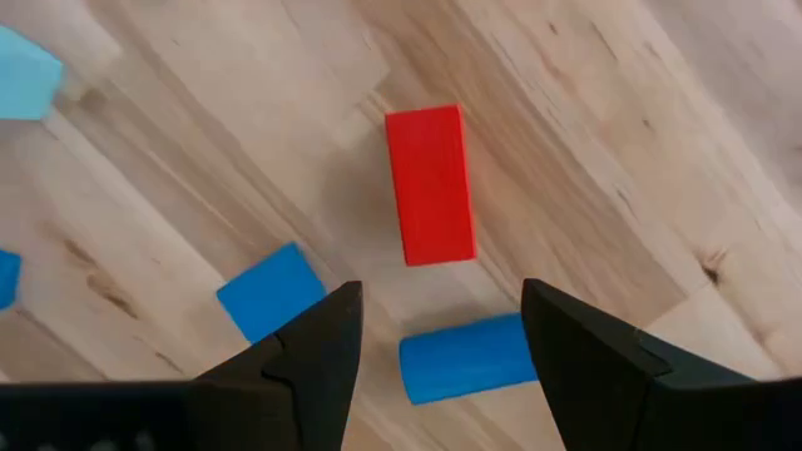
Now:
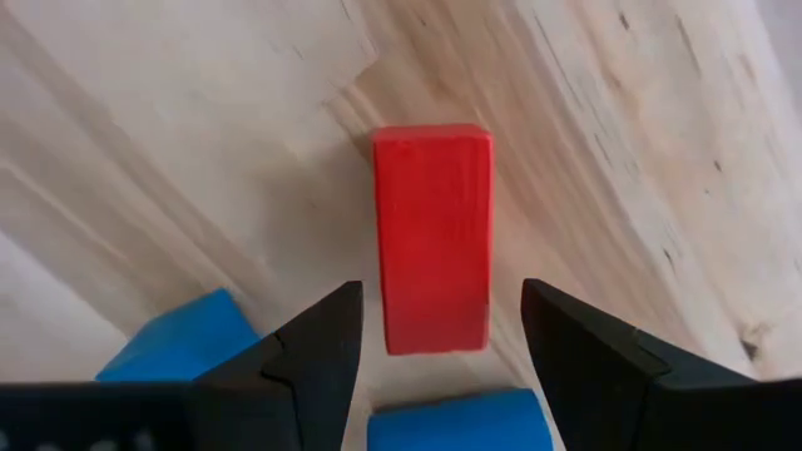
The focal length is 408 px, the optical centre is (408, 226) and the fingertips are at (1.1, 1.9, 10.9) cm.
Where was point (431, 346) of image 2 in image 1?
[437, 258]
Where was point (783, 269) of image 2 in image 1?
[722, 203]
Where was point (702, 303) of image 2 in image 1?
[660, 236]
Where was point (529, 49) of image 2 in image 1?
[490, 54]
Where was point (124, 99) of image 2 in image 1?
[232, 114]
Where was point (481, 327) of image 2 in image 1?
[471, 243]
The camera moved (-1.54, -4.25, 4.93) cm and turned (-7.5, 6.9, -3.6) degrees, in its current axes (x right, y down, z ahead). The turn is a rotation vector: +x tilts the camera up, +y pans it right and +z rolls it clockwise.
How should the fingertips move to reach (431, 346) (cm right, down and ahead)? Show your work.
Match in image 1: (437, 258)
Lens distortion: small
Corrected for the turn = (437, 258) rotated by (7.5, -6.9, 3.6) degrees = (387, 205)
Parallax in y = 205 - 346 = -141 px
Pixels from centre = 205 - 226 = -21 px
Depth = (focal length × move down - pixels from centre × move ahead) / parallax = (408 × (-4.25) - (-21) × 4.93) / (-141) = (-1734 - (-103.53)) / (-141) = -1630.47 / (-141) = 11.6 cm
Right of the camera = (x - centre x) × depth / focal length = (431 - 408) × 11.6 / 408 = 0.7 cm
Down from the camera = (y - centre y) × depth / focal length = (346 - 226) × 11.6 / 408 = 3.4 cm
Offset = (right, down, depth) - fingertips = (0.7, 3.4, 11.6) - (1.1, 1.9, 10.9) = (-0.4, 1.5, 0.7) cm
Is that point where the fingertips would close? maybe
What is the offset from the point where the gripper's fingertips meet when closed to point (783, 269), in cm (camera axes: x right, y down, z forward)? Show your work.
Match in image 1: (722, 203)
Lens distortion: small
Corrected for the turn = (722, 203) rotated by (7.5, -6.9, 3.6) degrees = (656, 170)
Parallax in x = 656 - 783 = -127 px
Pixels from centre = 656 - 408 = 248 px
Depth = (focal length × move right - pixels from centre × move ahead) / parallax = (408 × (-1.54) - 248 × 4.93) / (-127) = (-628.32 - 1222.64) / (-127) = -1850.96 / (-127) = 14.6 cm
Right of the camera ≈ 13.6 cm
Down from the camera ≈ 1.6 cm
Offset = (right, down, depth) - fingertips = (13.6, 1.6, 14.6) - (1.1, 1.9, 10.9) = (12.5, -0.3, 3.7) cm
Is that point where the fingertips would close? no
